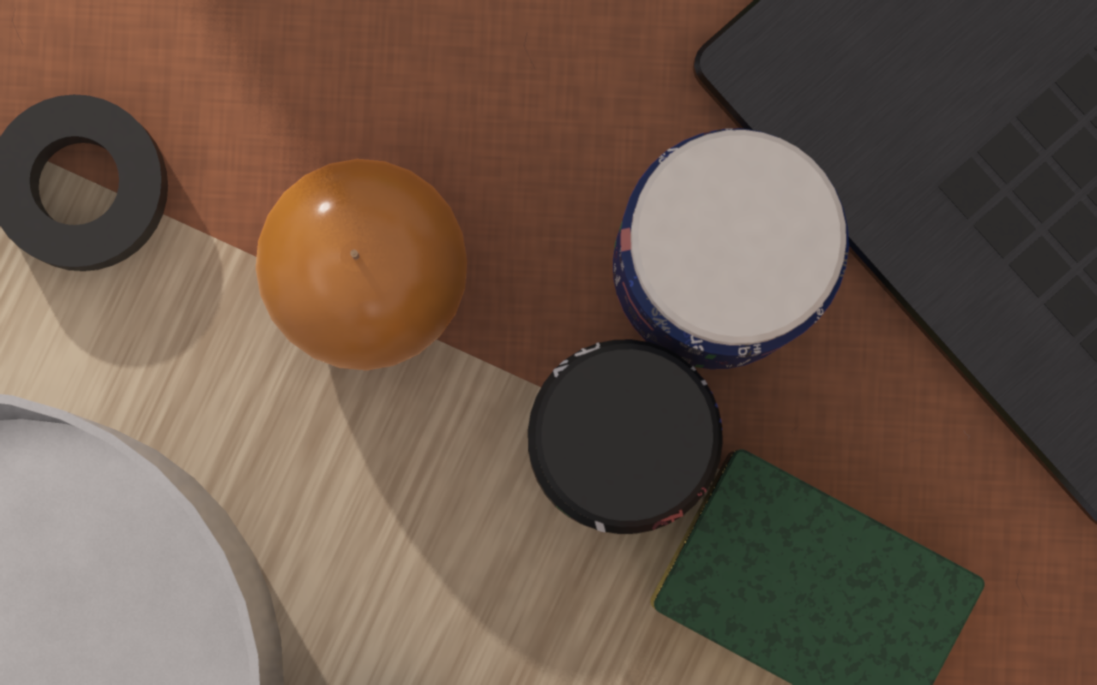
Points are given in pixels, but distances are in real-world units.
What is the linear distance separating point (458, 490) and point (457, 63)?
15.6 cm

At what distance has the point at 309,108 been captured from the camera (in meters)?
1.005

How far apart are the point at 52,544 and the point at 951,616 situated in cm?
32.1

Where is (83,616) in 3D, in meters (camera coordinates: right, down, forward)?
(-0.167, 0.099, 0.989)

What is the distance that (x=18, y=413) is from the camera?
3.095 feet

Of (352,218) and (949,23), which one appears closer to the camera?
(352,218)

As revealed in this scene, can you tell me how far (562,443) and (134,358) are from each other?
18.6 cm

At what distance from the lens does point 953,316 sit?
990 millimetres

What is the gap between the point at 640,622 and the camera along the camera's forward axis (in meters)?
0.994

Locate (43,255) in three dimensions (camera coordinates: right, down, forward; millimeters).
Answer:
(-180, -31, 981)

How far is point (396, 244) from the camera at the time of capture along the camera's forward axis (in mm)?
935

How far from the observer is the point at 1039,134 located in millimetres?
993

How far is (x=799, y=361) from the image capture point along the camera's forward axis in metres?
1.000

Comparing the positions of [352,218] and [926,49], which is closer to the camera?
[352,218]

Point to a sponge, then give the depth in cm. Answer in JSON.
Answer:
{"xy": [812, 584], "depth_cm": 96.0}

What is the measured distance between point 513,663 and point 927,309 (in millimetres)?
196

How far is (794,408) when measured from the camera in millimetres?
999
